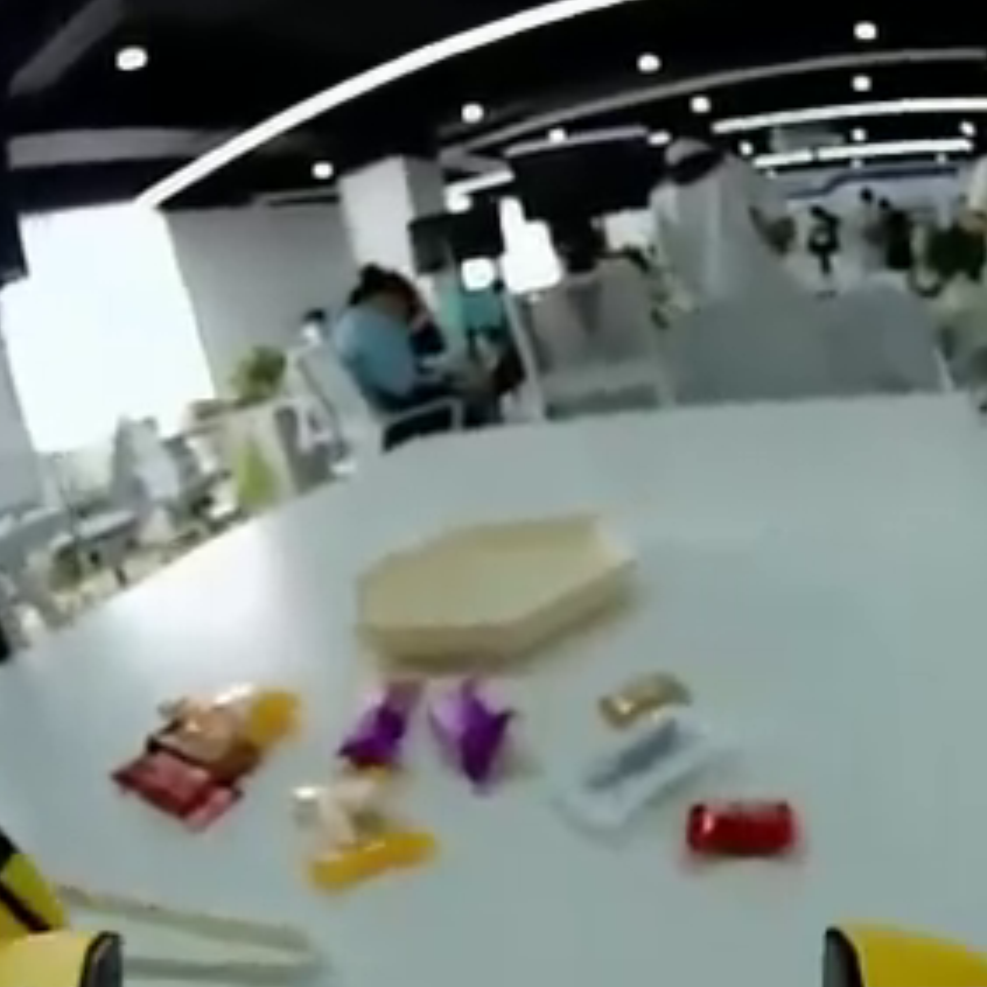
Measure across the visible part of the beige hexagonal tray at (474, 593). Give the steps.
Physical size ~ 19.7 cm
Edge pixels: (357, 607), (629, 582)
Size in the image = sqrt((629 - 357)**2 + (607 - 582)**2) = 273 px
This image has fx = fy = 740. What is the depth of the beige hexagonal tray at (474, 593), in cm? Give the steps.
Distance = focal length * physical size / size in the image = 740 * 19.7 / 273 = 53.4 cm
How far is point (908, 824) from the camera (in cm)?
24.2
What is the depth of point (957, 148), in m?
4.50
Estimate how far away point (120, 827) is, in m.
0.36
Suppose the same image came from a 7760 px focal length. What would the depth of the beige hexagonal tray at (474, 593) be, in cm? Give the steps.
Distance = focal length * physical size / size in the image = 7760 * 19.7 / 273 = 560.0 cm
